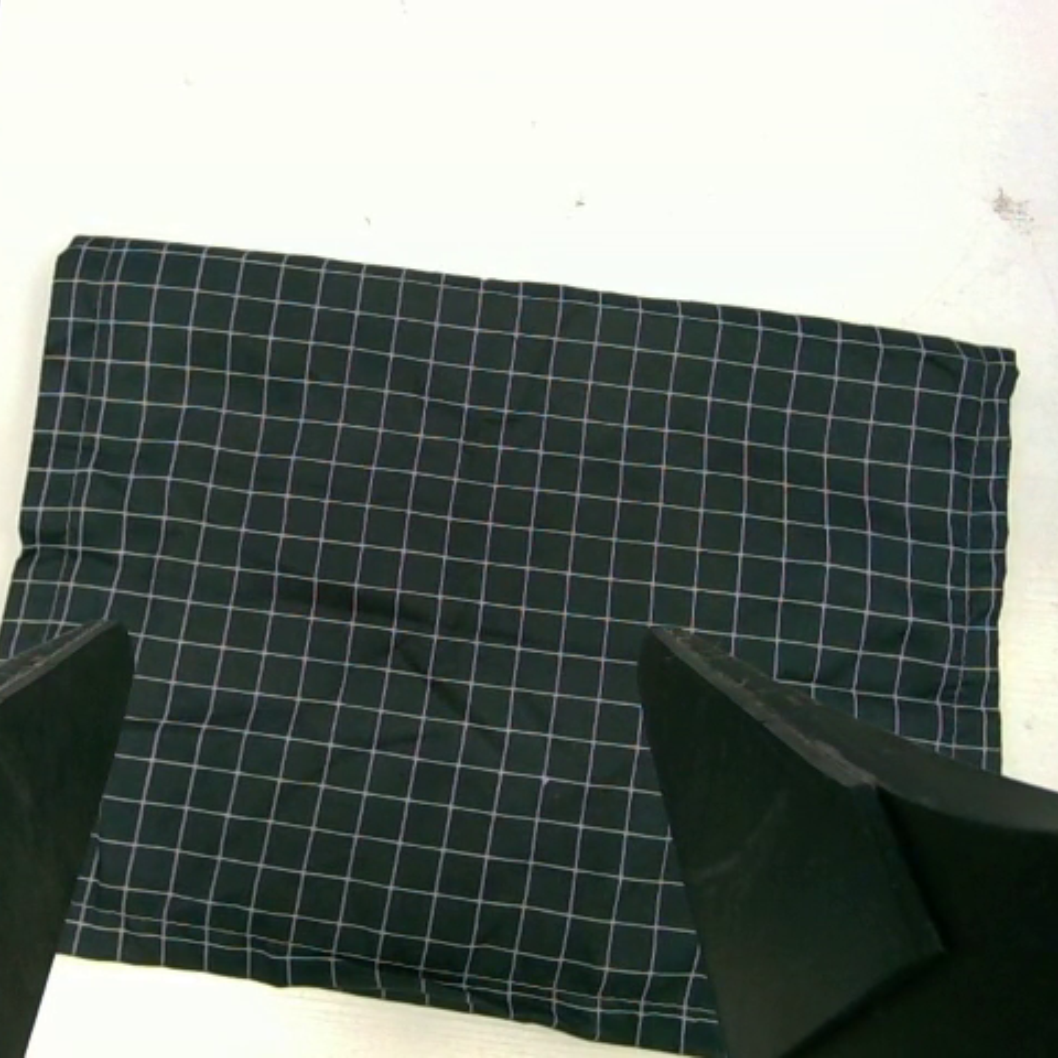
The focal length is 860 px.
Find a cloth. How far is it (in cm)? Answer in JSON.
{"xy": [389, 512], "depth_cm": 35.2}
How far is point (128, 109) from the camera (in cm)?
39.1
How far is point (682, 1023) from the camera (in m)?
0.319
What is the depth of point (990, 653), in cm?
34.0
